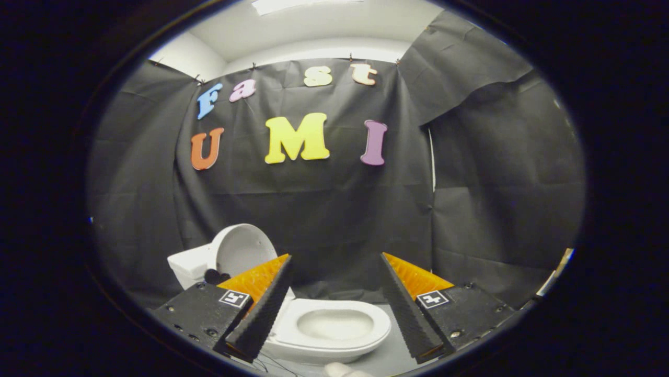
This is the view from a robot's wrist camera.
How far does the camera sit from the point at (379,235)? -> 1075 mm
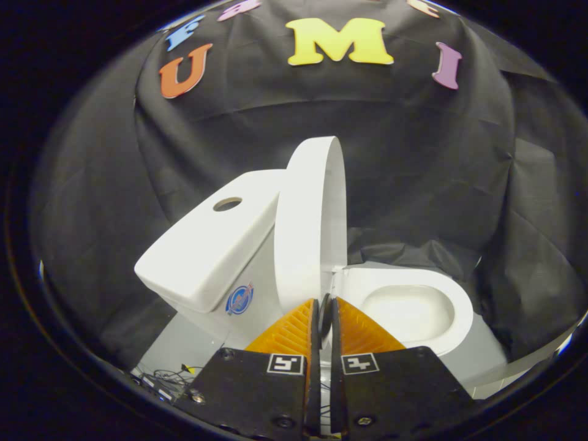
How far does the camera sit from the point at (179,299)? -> 166 mm
